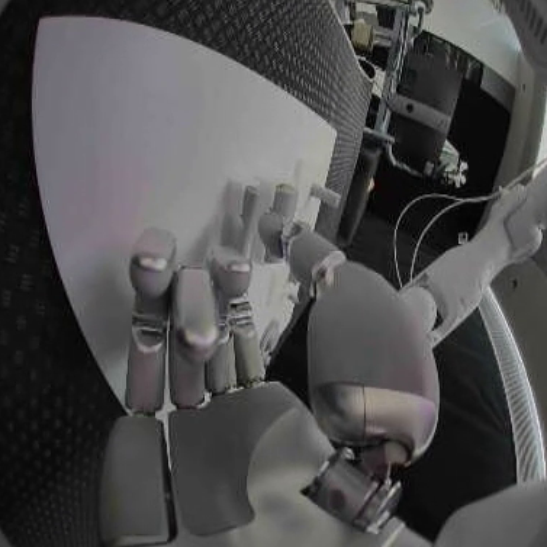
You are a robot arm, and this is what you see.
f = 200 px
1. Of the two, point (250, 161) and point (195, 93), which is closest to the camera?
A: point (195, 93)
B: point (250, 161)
A
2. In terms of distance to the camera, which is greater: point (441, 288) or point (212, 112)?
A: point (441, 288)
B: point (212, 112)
A
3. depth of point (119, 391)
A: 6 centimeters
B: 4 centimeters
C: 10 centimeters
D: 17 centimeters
C
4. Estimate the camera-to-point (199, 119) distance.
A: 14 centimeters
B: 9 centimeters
B
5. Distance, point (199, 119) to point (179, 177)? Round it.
3 centimeters.
